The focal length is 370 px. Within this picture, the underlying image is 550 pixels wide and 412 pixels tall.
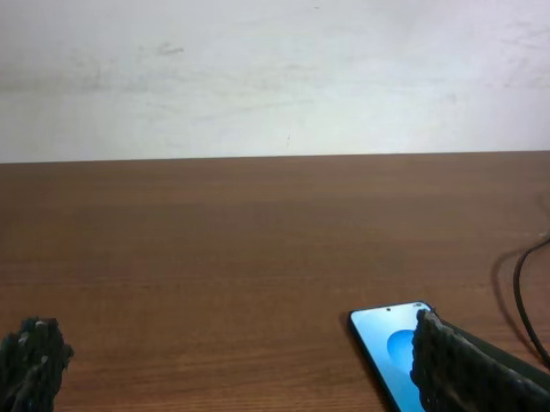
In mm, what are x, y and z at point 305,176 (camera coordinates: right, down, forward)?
(45, -44, 571)

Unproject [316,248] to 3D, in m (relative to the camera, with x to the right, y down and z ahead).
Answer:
(0.045, 0.047, 0.416)

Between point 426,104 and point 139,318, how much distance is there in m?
0.551

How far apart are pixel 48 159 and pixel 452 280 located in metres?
0.598

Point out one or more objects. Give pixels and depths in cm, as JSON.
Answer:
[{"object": "phone", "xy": [391, 341], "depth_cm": 30.1}]

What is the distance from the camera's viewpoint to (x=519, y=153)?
69.4 cm

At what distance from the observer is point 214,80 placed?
1.829 feet

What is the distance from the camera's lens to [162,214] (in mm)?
459

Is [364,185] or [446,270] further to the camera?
[364,185]

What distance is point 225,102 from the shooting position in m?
0.577

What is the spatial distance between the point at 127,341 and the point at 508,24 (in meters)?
0.672

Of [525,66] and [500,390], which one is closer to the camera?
[500,390]

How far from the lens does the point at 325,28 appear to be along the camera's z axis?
1.793 ft

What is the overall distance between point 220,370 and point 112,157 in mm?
439

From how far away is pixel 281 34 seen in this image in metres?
0.541

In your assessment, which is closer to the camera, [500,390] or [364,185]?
[500,390]

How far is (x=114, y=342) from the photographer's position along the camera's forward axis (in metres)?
0.289

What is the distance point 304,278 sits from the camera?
0.371 meters
